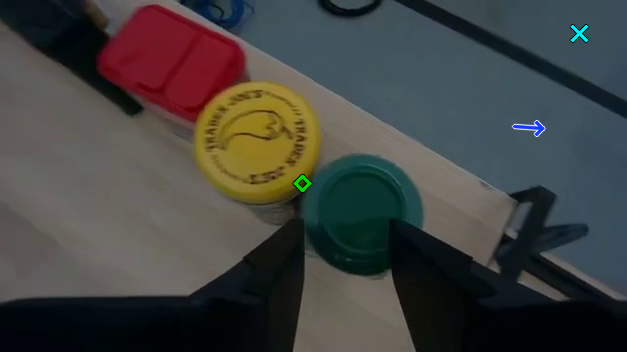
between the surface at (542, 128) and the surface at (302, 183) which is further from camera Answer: surface at (542, 128)
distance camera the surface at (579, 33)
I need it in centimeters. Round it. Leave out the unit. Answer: 131
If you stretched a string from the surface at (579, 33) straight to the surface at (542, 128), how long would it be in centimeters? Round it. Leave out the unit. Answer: 48
